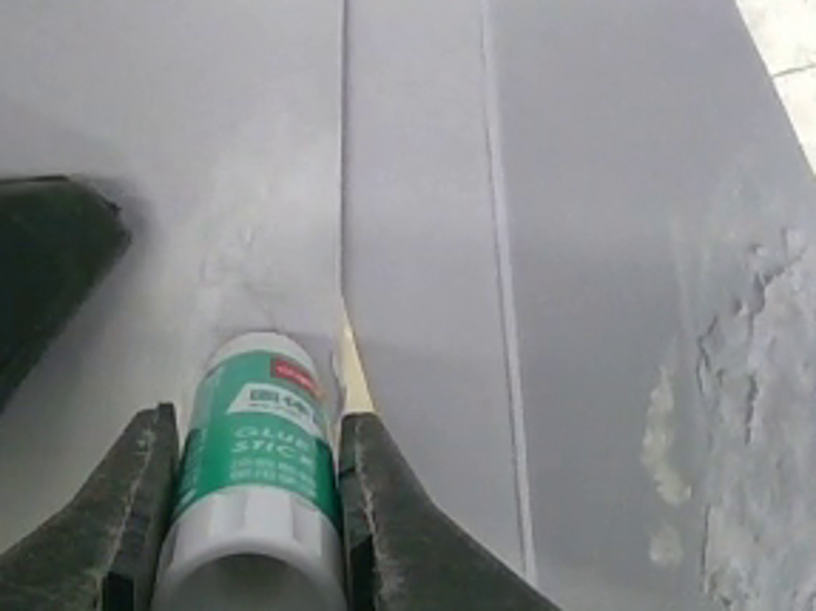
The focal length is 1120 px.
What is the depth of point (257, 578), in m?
0.106
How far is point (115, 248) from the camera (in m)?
0.163
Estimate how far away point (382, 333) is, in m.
0.175
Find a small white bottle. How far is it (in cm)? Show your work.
Location: (248, 598)
Edge pixels: (172, 530), (339, 530)
Apparent span = 339 − 172 = 167 px
True span ≈ 1.7 cm
Depth = focal length × true span / apparent span = 1120 × 1.7 / 167 = 11.4 cm
